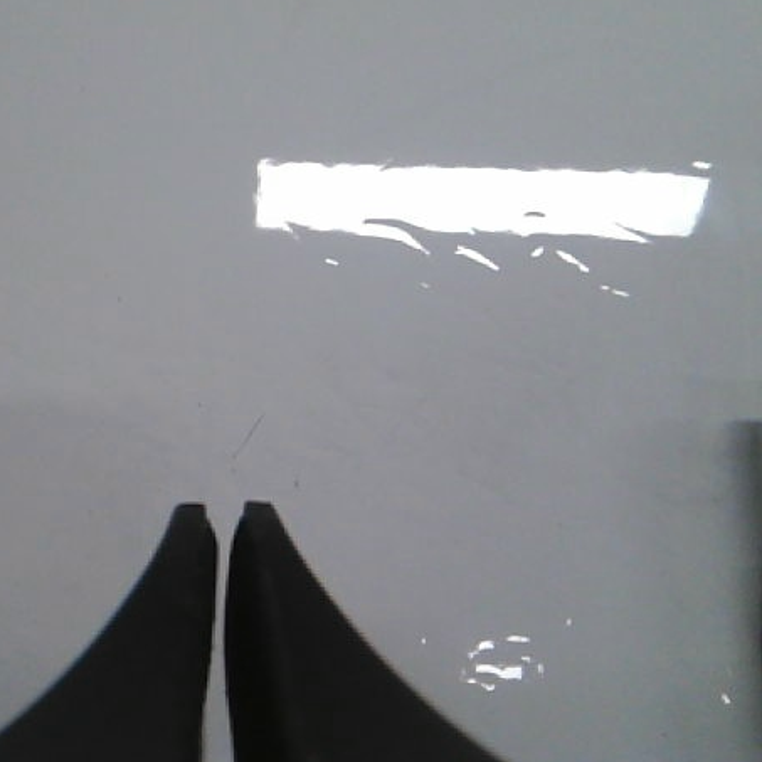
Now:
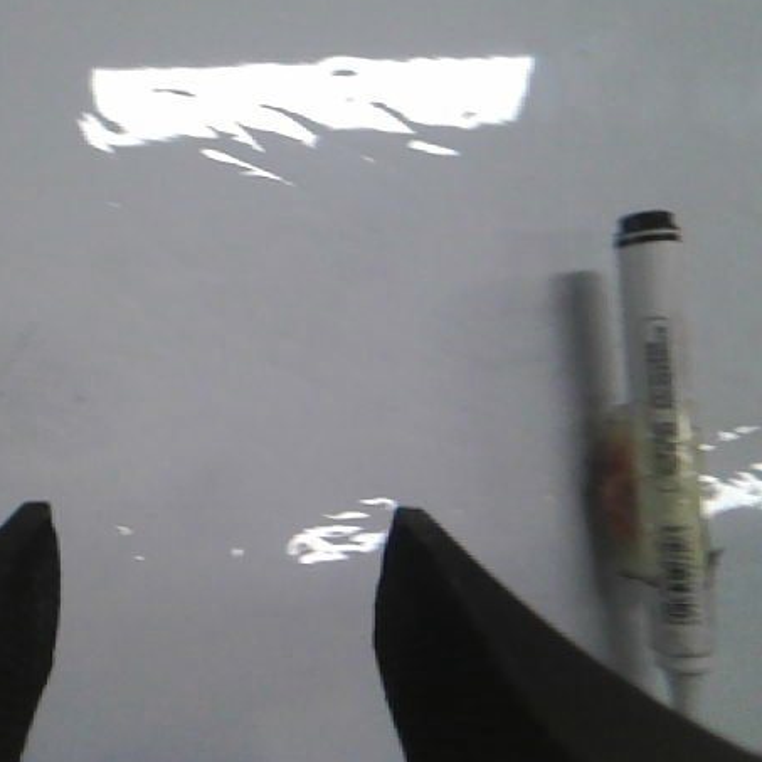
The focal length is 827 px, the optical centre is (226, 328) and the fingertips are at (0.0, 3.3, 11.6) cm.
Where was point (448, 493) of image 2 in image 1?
[625, 622]
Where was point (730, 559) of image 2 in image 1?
out of view
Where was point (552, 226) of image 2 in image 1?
[729, 368]
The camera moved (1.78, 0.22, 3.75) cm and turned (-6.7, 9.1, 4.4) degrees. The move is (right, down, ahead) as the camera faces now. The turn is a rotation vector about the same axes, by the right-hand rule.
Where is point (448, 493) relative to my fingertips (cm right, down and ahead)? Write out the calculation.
In image 1: (625, 622)
Lens distortion: small, but the point shifts too little to triangulate reliably
Estimated depth ≈ 22.1 cm
Right of the camera = (x - centre x) * depth / focal length = (448 - 226) * 22.1 / 827 = 5.9 cm
Down from the camera = (y - centre y) * depth / focal length = (493 - 328) * 22.1 / 827 = 4.4 cm
Offset = (right, down, depth) - fingertips = (5.9, 4.4, 22.1) - (0.0, 3.3, 11.6) = (5.9, 1.1, 10.5) cm
Would closing now pinch that exact spot? no
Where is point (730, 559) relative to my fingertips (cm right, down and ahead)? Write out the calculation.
In image 1: out of view, so can't triangulate
Estimated depth ≈ 23.5 cm
Right of the camera = (x - centre x) * depth / focal length = (730 - 226) * 23.5 / 827 = 14.3 cm
Down from the camera = (y - centre y) * depth / focal length = (559 - 328) * 23.5 / 827 = 6.6 cm
Offset = (right, down, depth) - fingertips = (14.3, 6.6, 23.5) - (0.0, 3.3, 11.6) = (14.3, 3.3, 11.9) cm
Would closing now pinch that exact spot? no
